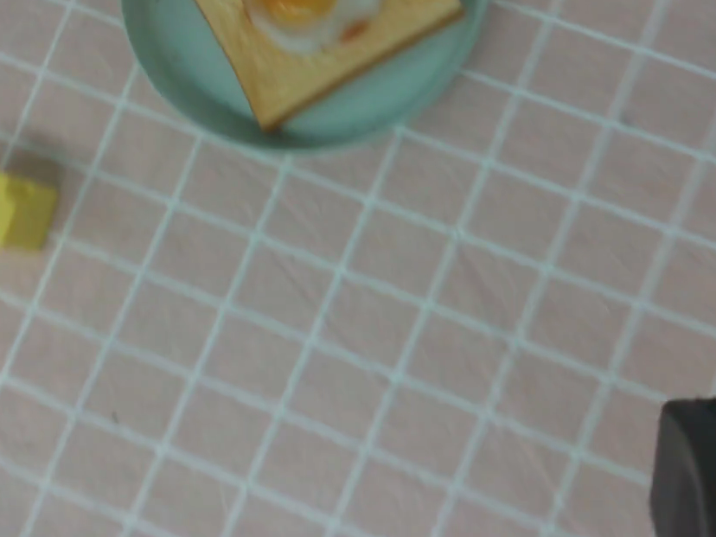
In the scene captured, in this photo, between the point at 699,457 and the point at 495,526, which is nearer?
the point at 699,457

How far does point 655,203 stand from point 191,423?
0.257 m

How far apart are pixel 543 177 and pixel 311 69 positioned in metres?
0.127

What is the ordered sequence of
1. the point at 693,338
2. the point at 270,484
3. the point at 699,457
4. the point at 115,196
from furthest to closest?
the point at 115,196
the point at 270,484
the point at 693,338
the point at 699,457

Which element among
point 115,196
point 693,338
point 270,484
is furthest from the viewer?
point 115,196

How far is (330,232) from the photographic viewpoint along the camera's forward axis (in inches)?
15.84

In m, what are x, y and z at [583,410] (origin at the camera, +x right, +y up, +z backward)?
(0.109, -0.069, -0.375)

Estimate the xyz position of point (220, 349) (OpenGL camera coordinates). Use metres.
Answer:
(-0.070, -0.042, -0.407)

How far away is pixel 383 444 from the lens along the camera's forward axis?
1.278 feet

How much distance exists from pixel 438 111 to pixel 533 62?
0.053 m

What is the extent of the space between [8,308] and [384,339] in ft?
0.659

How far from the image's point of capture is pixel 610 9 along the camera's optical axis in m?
0.386

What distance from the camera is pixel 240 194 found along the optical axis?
0.411m

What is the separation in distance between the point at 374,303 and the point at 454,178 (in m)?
0.075

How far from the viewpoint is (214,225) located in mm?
412

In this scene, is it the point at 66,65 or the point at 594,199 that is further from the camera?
the point at 66,65

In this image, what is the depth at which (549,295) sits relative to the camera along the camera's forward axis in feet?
1.253

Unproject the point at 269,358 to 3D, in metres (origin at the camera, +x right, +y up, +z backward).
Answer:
(-0.045, -0.046, -0.402)

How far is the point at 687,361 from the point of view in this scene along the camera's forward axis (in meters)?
0.369

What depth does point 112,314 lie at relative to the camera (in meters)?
0.418

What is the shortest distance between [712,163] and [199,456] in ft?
0.963

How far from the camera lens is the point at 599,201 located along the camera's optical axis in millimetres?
381
